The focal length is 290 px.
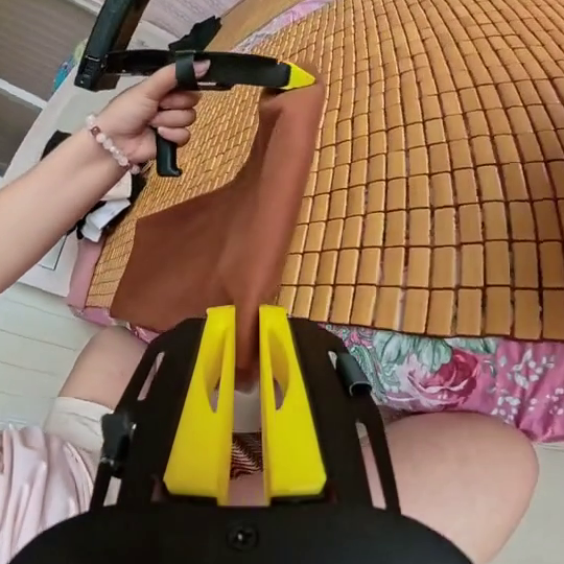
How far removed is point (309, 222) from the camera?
33.8 centimetres

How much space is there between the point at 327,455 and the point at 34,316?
5.612 ft

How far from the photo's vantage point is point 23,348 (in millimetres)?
1127

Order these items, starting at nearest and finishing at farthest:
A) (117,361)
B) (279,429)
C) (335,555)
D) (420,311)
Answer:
(335,555) → (279,429) → (420,311) → (117,361)

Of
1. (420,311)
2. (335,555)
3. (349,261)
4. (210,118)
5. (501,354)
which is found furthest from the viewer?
(210,118)

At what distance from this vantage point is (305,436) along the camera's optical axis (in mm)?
67

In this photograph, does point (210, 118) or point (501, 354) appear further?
point (210, 118)

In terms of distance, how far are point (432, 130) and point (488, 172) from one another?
0.084 m

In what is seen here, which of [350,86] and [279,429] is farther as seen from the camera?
[350,86]

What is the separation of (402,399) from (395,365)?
0.030 m

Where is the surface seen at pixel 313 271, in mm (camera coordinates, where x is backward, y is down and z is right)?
(-309, -12, 34)

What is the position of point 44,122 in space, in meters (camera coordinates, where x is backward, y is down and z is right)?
(-1.042, -0.846, -1.154)

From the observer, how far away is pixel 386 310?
247 millimetres

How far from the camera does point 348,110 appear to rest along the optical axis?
365mm

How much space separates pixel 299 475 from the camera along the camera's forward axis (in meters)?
0.057

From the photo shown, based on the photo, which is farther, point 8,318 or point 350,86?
point 8,318

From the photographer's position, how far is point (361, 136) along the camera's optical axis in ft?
1.095

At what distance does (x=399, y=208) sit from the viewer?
0.269m

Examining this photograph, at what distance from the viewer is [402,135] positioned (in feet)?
0.967

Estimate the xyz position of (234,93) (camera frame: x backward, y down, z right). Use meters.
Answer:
(-0.664, -0.486, -0.108)

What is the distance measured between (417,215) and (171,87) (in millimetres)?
252

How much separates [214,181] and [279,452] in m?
0.555

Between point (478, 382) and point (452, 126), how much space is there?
0.802 feet
